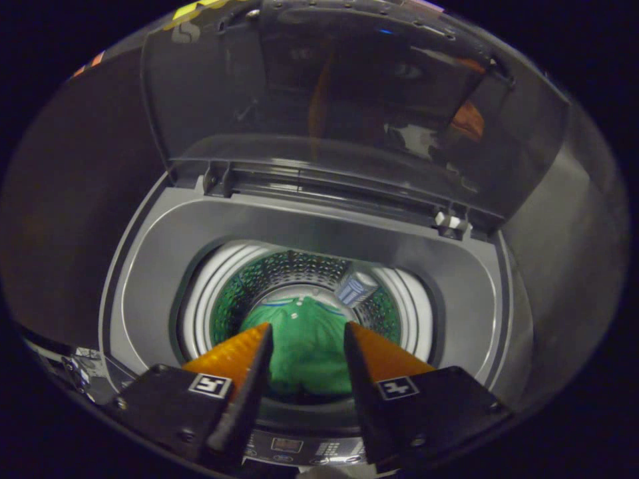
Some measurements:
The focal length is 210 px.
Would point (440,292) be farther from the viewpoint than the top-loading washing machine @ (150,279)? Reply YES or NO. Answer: YES
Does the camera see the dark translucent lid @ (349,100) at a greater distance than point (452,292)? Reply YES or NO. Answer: NO
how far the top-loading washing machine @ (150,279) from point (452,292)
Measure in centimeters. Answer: about 31.2 cm
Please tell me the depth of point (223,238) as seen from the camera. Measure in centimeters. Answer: about 23.0 cm
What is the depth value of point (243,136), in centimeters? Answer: about 15.2 cm
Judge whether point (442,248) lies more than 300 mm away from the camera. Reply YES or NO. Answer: NO
